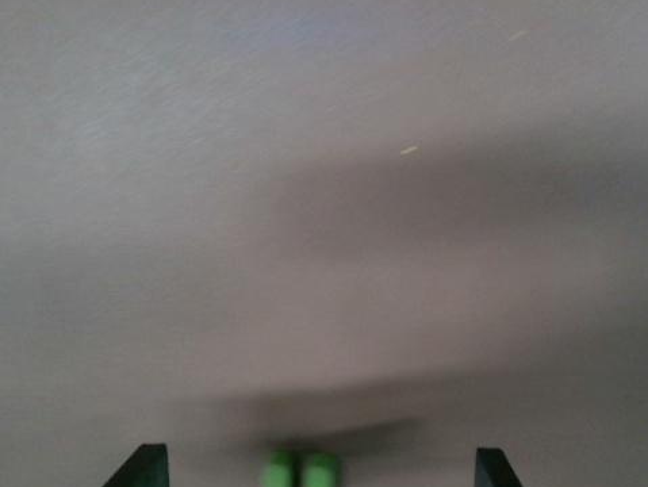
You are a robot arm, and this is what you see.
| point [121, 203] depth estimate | 171 millimetres. |
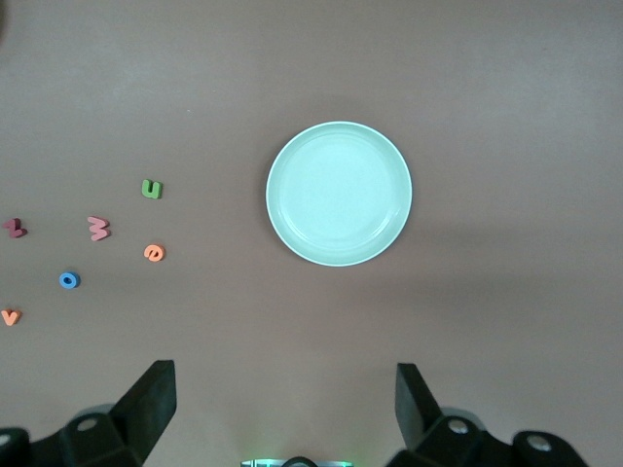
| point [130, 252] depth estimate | 554 millimetres. |
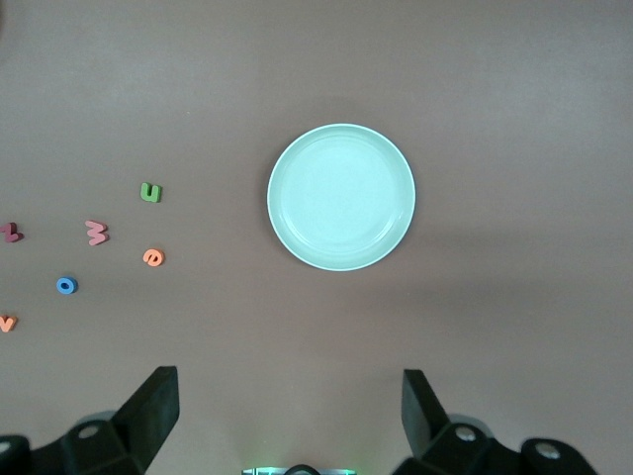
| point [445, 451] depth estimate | 98 millimetres. |
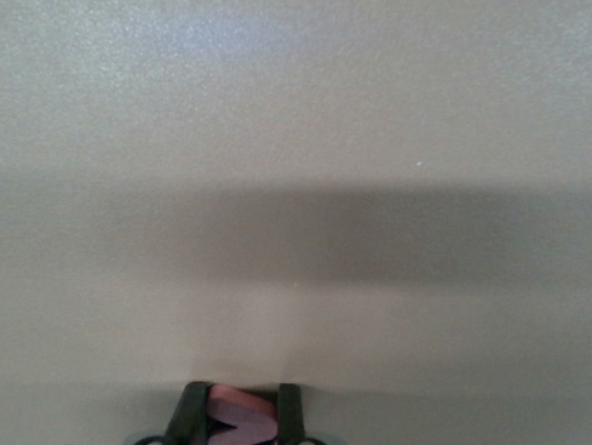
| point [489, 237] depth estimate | 146 millimetres. |
